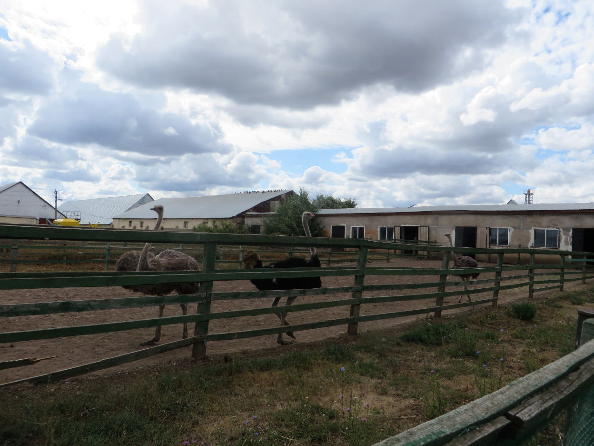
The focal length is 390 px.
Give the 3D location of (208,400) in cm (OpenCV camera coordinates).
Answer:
(-67, 134, 294)

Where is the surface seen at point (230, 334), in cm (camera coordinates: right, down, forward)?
(-68, 114, 398)

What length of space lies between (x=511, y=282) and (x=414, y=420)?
10227 mm

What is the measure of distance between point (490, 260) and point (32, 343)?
20.1 metres

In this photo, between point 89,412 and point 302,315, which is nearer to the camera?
point 89,412

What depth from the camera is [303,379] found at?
3.52 metres

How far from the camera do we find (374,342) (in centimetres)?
488

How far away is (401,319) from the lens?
280 inches

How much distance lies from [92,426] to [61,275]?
203cm

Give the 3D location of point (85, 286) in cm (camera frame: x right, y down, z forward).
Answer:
(-158, 47, 292)

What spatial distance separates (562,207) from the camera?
20155 millimetres

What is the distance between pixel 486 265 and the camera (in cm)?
1823

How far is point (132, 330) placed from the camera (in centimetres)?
573

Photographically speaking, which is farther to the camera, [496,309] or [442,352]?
[496,309]

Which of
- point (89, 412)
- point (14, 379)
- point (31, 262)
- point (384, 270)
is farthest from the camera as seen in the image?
point (31, 262)

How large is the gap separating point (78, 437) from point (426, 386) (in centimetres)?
276

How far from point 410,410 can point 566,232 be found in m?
20.1

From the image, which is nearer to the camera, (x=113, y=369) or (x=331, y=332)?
(x=113, y=369)

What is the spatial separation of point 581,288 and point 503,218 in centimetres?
971

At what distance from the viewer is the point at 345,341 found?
4.96 m

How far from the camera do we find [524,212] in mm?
20218

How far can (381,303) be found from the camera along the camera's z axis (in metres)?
8.78

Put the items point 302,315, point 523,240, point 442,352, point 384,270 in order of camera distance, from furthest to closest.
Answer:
point 523,240 > point 302,315 > point 384,270 > point 442,352
